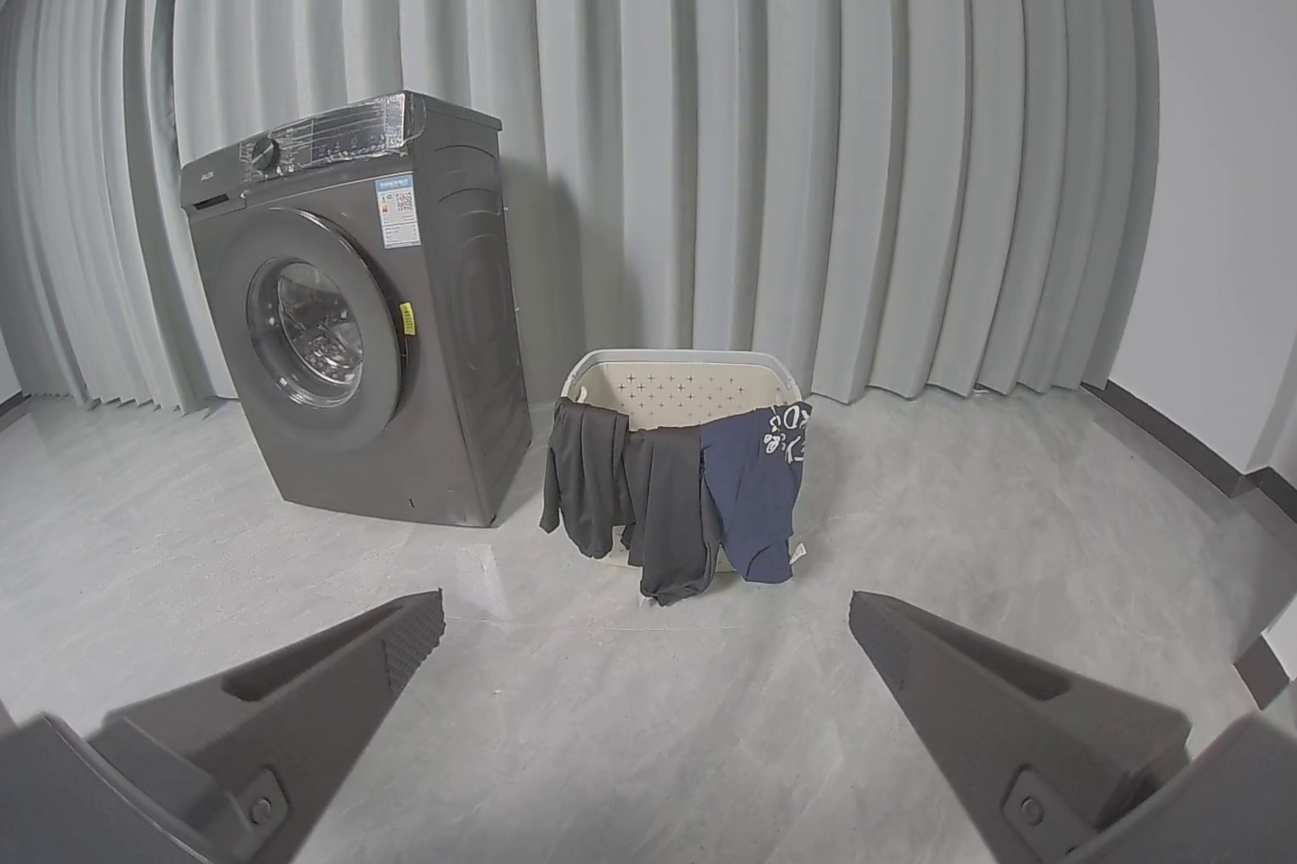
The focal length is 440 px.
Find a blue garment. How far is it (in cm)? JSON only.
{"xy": [750, 451], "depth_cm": 60.1}
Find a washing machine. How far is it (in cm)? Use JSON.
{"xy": [352, 231], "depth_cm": 61.9}
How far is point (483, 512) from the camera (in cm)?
86.2
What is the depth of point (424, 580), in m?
0.756
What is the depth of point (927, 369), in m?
1.293
